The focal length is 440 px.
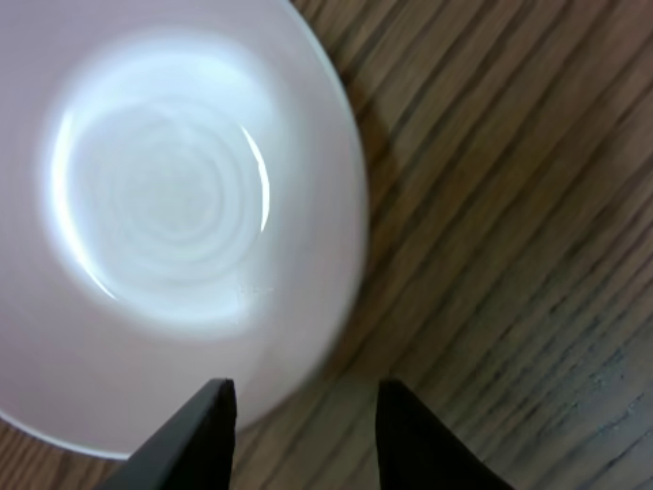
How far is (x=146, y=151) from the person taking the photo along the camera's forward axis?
0.430 feet

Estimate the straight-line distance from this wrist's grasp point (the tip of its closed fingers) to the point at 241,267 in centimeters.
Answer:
5.4

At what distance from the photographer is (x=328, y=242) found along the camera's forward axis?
0.13m

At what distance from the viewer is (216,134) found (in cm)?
12.9

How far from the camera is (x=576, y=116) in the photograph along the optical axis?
122mm

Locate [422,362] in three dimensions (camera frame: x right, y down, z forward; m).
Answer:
(0.029, 0.036, 0.138)

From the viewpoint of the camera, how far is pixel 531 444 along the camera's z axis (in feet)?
0.45

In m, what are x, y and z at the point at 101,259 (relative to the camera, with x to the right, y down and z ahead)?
(-0.072, 0.005, 0.137)

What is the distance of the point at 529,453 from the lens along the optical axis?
13.7 centimetres

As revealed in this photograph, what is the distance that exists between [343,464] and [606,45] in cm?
14.4

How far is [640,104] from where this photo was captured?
12.0cm

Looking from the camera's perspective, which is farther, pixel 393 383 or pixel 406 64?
pixel 406 64

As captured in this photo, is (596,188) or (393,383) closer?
(393,383)

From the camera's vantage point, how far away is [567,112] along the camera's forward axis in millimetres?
122

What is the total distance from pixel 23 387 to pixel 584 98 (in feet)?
0.59

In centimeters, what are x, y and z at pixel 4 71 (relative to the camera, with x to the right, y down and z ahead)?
(-9.3, -5.0, 12.0)

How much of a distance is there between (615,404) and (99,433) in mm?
150

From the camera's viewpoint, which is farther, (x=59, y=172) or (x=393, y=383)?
(x=59, y=172)

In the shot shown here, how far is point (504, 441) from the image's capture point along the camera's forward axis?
13.8 cm

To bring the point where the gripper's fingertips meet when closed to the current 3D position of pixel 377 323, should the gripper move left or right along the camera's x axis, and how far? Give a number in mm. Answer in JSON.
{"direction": "right", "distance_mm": 22}

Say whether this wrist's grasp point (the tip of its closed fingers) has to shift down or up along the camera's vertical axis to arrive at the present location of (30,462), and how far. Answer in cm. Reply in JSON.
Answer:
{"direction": "down", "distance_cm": 5.1}

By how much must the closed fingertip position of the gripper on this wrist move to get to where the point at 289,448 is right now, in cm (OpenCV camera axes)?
(-0.6, 3.4, 5.4)

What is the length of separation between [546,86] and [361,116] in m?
0.05

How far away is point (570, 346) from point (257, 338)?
91mm

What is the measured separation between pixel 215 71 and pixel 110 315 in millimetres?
84
